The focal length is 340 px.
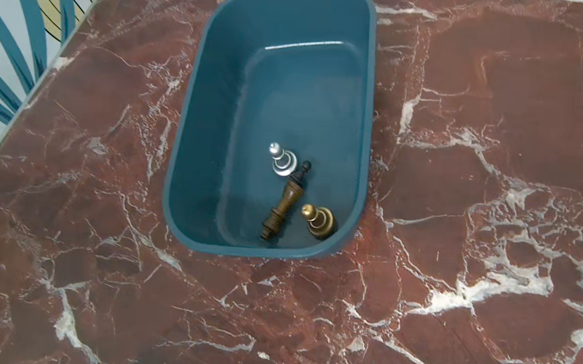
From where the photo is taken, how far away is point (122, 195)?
394 mm

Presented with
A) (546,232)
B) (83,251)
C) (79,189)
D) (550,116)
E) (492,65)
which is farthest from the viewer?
(79,189)

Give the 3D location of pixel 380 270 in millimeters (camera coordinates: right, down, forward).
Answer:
(77, 70, 282)

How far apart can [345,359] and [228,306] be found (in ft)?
0.37

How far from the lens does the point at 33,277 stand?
0.39 metres

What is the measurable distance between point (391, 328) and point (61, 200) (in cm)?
37.4

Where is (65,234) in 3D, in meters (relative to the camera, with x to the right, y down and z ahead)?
(-0.233, 0.053, 0.397)

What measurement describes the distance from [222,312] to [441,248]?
0.20 meters

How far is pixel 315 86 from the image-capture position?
1.200 ft

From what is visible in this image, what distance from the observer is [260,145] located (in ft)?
1.18

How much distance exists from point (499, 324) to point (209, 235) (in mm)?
250

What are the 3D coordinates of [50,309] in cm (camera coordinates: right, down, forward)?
(-23.2, 11.8, 36.7)

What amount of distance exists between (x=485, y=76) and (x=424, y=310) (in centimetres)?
21.6

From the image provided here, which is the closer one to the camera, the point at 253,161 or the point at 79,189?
the point at 253,161

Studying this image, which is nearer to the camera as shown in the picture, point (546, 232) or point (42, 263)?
point (546, 232)

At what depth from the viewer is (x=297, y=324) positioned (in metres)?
0.29

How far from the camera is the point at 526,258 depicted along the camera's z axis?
0.25 metres

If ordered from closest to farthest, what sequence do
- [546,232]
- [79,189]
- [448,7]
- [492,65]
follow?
[546,232] < [492,65] < [448,7] < [79,189]

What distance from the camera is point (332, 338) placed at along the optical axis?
27.4cm

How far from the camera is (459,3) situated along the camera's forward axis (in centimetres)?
35.6

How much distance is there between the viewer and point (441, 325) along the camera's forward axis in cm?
25.2

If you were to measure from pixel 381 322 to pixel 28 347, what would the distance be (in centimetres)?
33.7

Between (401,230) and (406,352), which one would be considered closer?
(406,352)
